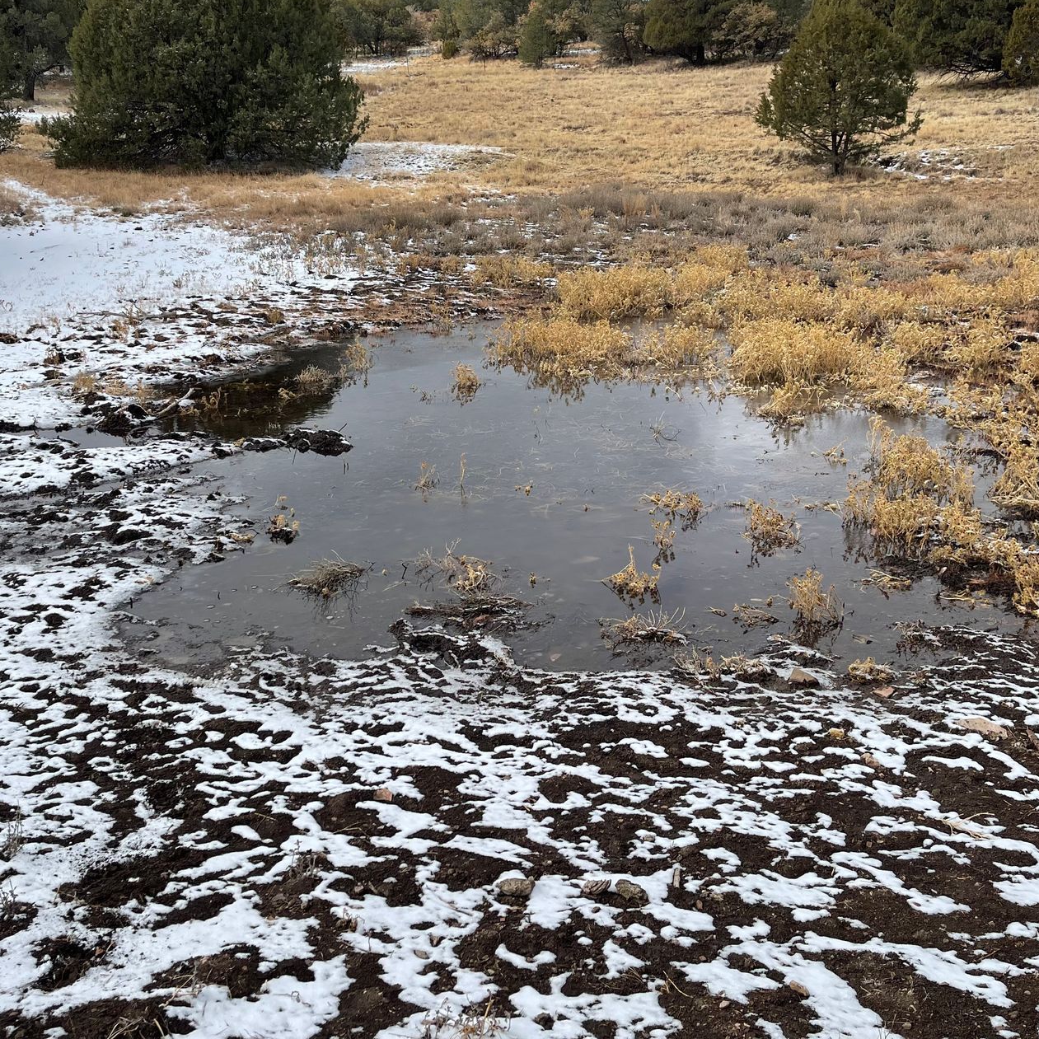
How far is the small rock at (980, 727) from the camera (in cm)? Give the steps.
Endpoints: (962, 719), (1007, 738)
Physical size: about 22.7 cm
Size in pixels = sqrt((1007 - 962)^2 + (738 - 719)^2) = 49 px
Focal length: about 930 px
Depth = focal length * physical size / size in pixels = 930 * 22.7 / 49 = 430.8 cm
